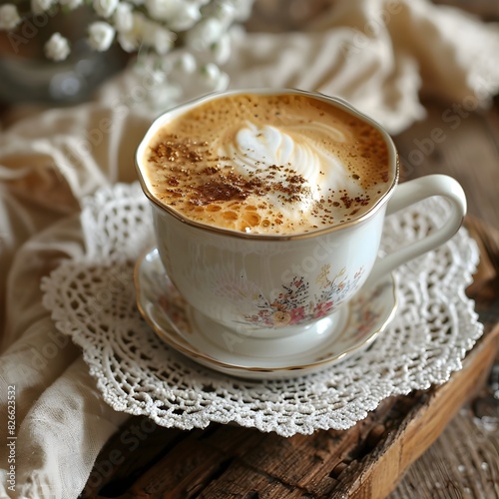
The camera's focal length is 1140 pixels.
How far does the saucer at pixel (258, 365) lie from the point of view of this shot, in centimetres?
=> The camera is 40.9 cm from the saucer at pixel (258, 365).
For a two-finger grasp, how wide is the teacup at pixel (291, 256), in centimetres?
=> 9.1 cm
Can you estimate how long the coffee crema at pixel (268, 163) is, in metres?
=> 0.088 m.
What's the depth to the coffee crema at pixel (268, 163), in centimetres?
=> The depth is 40.3 cm.
